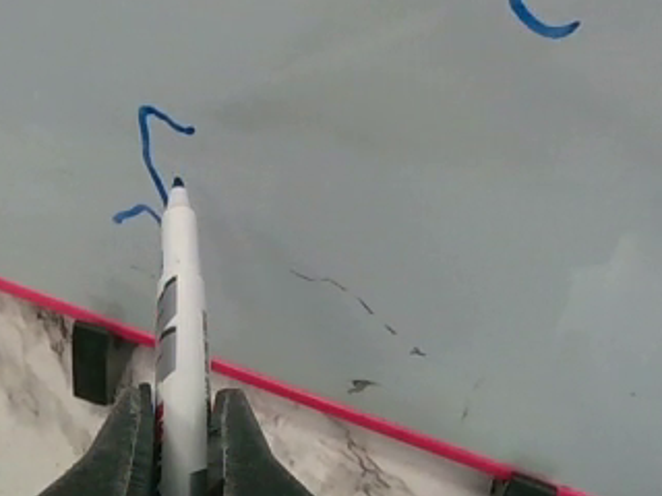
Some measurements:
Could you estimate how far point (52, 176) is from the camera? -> 9.2 inches
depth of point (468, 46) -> 6.6 inches
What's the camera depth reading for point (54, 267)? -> 10.3 inches
